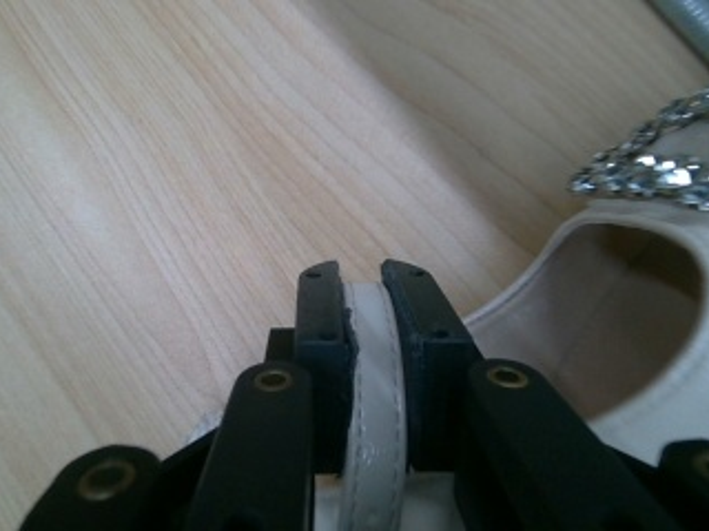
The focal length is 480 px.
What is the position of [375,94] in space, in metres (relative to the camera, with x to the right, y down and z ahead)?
(0.006, -0.056, 0.157)

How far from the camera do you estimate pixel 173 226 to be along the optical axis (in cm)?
15.1

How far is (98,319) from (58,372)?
0.068 ft

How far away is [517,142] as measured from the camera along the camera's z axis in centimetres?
15.6

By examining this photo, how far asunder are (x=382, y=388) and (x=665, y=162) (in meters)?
0.059

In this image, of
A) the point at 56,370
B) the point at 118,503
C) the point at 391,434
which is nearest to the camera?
the point at 118,503

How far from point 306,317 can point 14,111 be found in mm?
142

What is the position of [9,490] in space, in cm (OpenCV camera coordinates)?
(-10.7, 7.0, 14.1)

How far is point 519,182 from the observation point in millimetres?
155

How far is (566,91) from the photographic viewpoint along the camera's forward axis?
15.8 centimetres

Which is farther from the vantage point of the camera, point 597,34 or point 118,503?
point 597,34

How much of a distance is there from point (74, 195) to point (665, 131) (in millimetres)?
161

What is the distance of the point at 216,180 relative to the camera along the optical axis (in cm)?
15.3

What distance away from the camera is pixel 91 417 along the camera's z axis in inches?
5.68

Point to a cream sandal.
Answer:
[670,341]

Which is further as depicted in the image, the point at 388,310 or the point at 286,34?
the point at 286,34

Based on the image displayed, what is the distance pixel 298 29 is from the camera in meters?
0.158

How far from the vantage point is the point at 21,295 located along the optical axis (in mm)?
147
